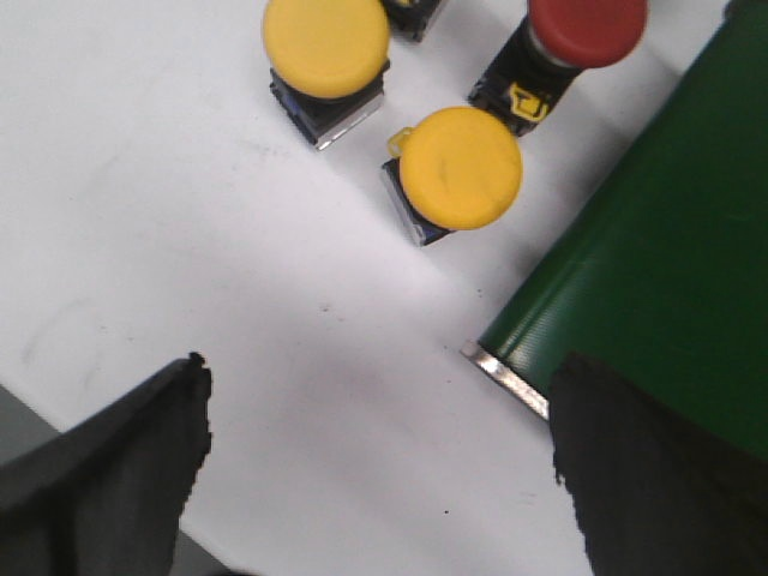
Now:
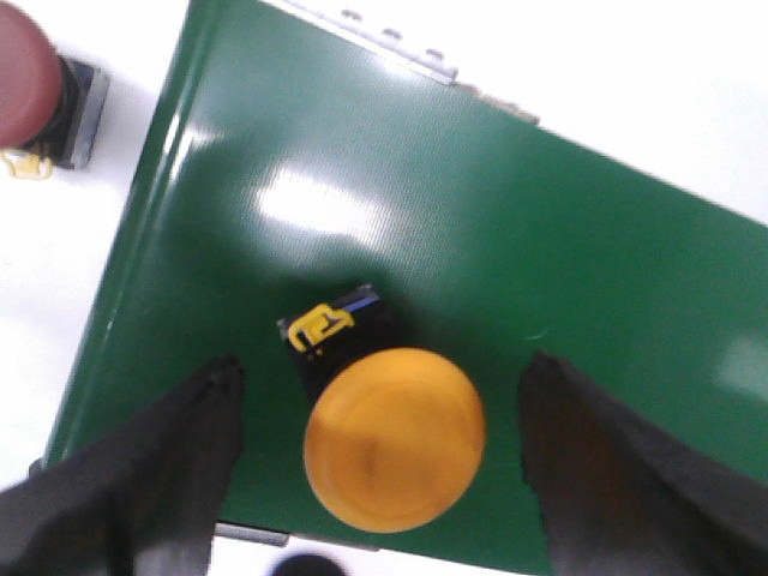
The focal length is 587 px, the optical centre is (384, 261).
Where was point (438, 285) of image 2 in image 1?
out of view
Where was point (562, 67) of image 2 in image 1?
out of view
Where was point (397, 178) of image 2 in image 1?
out of view
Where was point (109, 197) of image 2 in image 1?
[533, 165]
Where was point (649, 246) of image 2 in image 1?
out of view
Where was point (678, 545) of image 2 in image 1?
on the gripper
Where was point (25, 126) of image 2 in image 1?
[619, 51]
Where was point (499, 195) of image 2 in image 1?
out of view
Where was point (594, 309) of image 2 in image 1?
out of view
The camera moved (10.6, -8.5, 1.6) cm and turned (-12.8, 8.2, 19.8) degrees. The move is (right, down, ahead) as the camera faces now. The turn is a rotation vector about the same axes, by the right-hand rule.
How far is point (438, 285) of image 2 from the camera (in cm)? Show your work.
In image 1: out of view, so can't triangulate
Estimated depth ≈ 19.2 cm
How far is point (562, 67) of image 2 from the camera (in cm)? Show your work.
In image 1: out of view, so can't triangulate
Estimated depth ≈ 26.3 cm
